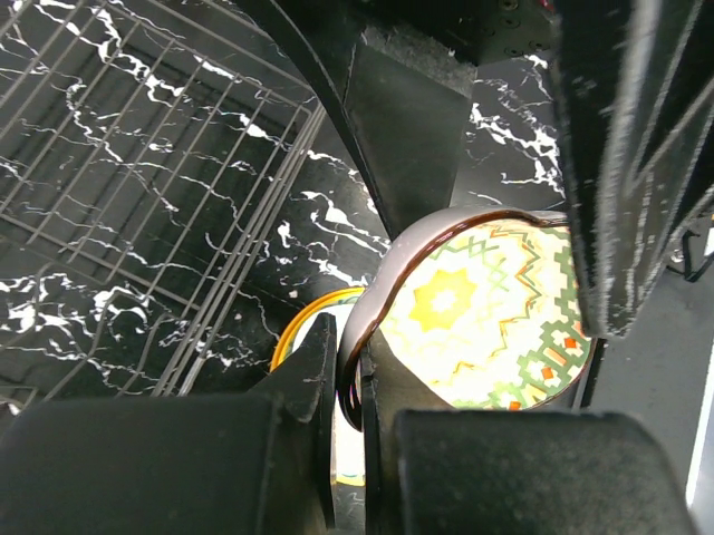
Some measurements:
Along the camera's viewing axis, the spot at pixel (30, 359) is 12.5 inches out.
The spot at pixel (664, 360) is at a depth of 17.0 inches.
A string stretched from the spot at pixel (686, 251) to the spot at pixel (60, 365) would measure 23.4 inches.
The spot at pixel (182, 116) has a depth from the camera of 14.8 inches.
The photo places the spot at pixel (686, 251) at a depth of 18.0 inches.
